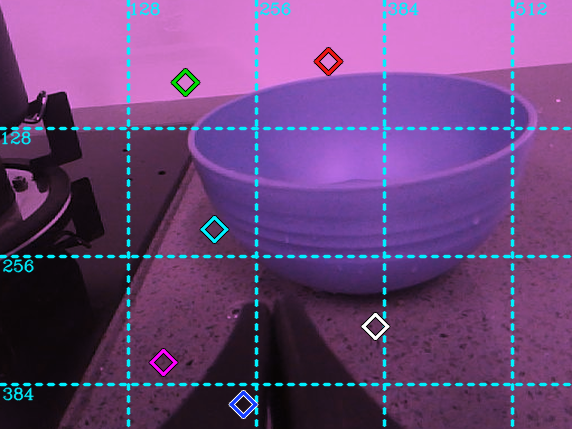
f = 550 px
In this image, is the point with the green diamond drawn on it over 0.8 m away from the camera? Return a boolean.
False
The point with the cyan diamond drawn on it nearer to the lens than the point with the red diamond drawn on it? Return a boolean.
True
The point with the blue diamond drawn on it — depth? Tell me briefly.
Estimated at 0.076 m.
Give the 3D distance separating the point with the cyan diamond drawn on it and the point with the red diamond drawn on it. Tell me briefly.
Just about 0.318 m.
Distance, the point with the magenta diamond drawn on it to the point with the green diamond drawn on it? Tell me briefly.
About 0.415 m, straight-line.
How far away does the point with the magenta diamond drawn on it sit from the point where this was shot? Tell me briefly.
About 0.224 m from the camera.
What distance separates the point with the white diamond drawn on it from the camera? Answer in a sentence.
It's roughly 0.231 m from the lens.
